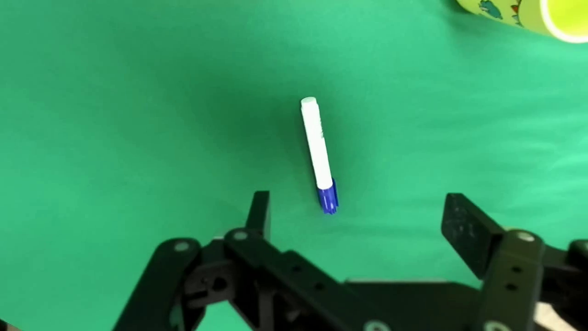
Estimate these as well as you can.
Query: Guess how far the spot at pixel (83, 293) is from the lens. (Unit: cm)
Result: 37.7
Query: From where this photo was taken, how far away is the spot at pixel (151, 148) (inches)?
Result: 11.7
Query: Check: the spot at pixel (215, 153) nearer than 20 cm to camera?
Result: no
